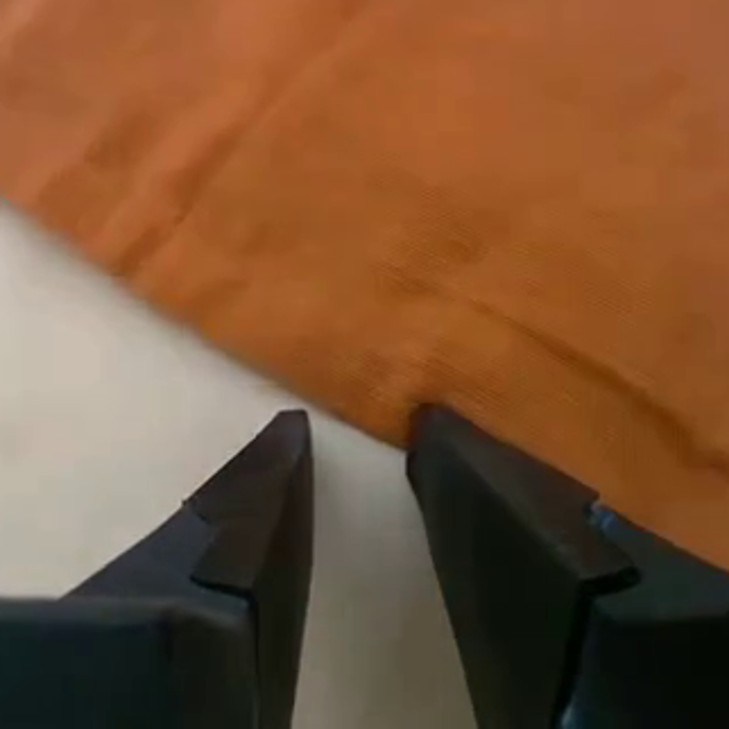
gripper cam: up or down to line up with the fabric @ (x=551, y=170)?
I'd say up.
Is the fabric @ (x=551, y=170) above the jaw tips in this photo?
Yes.
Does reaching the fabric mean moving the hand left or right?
Right, judging by the image.
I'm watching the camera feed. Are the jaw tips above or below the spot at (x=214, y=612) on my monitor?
In the frame, the jaw tips are above the spot at (x=214, y=612).
